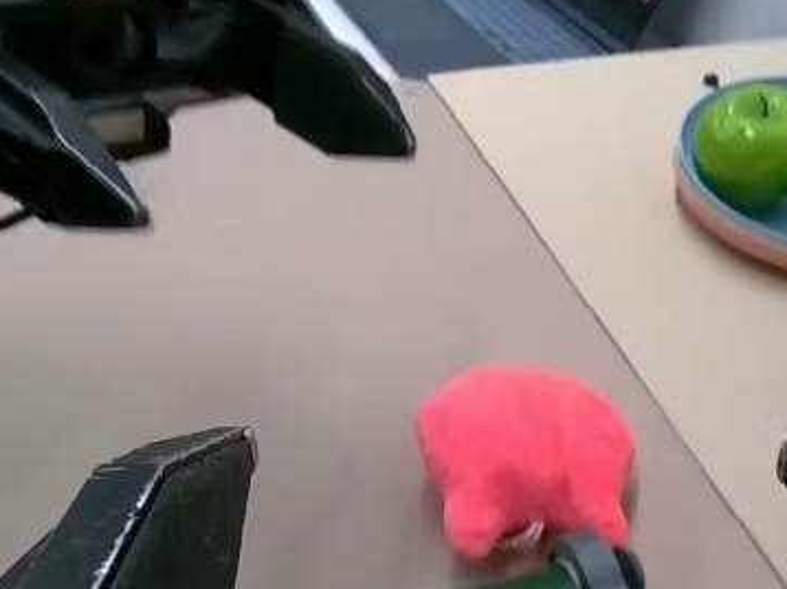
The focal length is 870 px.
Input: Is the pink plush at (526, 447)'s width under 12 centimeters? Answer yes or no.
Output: Yes.
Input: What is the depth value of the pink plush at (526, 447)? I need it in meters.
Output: Maybe 0.358 meters.
